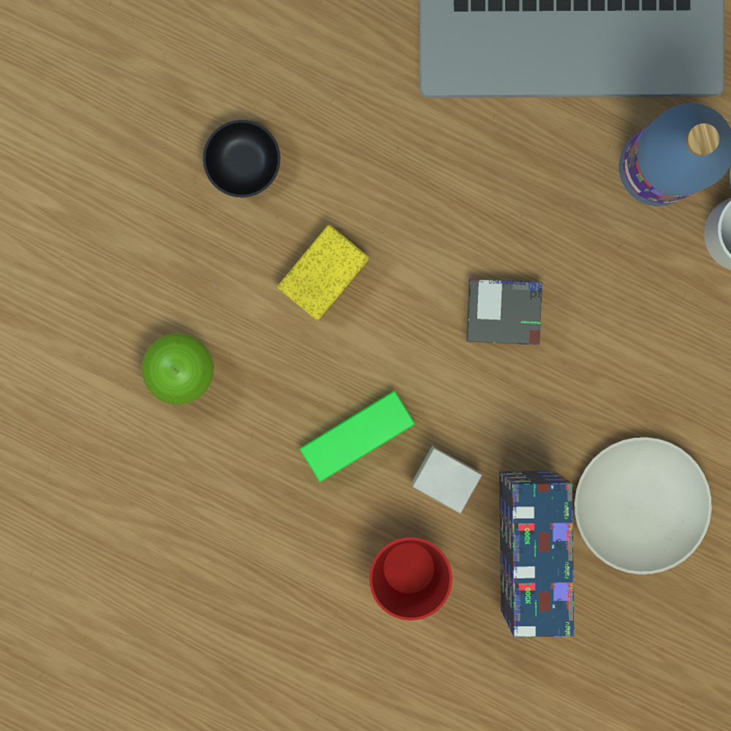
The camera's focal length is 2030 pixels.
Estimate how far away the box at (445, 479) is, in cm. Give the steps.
Actual size ~ 6.2 cm
Endpoints: (421, 465), (470, 493)
Apparent size = sqrt((470 - 421)**2 + (493 - 465)**2) = 56 px
Depth = focal length * actual size / apparent size = 2030 * 6.2 / 56 = 224.8 cm
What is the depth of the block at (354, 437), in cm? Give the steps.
Actual size ~ 12.4 cm
Endpoints: (309, 465), (404, 407)
Apparent size = sqrt((404 - 309)**2 + (465 - 407)**2) = 111 px
Depth = focal length * actual size / apparent size = 2030 * 12.4 / 111 = 226.8 cm
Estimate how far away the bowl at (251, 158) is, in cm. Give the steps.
Actual size ~ 8.6 cm
Endpoints: (202, 158), (280, 158)
Apparent size = 280 - 202 = 78 px
Depth = focal length * actual size / apparent size = 2030 * 8.6 / 78 = 223.8 cm
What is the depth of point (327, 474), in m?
2.251
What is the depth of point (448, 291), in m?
2.274
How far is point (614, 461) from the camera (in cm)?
226.4
